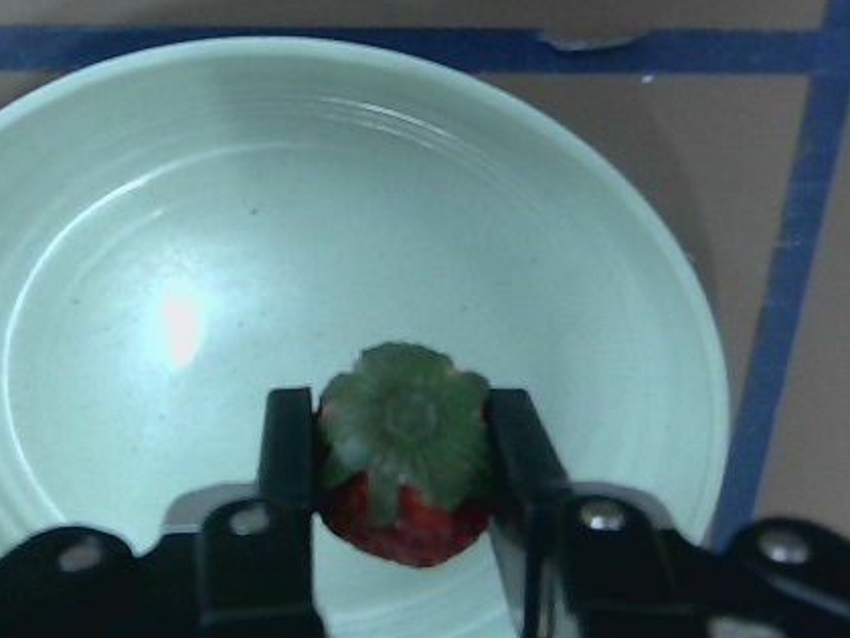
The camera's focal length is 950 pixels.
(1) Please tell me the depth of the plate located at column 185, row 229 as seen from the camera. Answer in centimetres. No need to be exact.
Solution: Approx. 21 centimetres
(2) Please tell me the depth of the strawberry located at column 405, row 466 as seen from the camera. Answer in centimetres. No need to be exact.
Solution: Approx. 13 centimetres
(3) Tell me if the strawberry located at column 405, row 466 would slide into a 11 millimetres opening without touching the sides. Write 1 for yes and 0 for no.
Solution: 0
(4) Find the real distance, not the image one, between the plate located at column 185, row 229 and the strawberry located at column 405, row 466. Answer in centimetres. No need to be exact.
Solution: Approx. 10 centimetres
